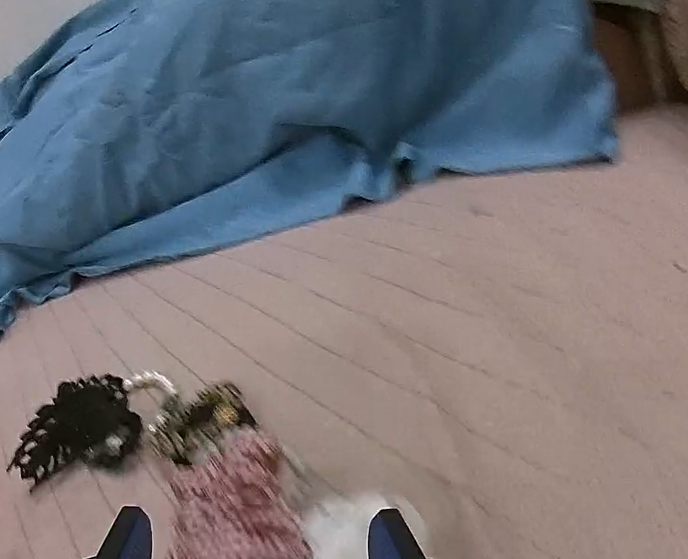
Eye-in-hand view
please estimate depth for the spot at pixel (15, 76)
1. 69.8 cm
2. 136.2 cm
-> 1
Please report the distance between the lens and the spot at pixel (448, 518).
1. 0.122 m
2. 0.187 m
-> 2
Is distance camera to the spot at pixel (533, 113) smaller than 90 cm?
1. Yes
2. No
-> 1
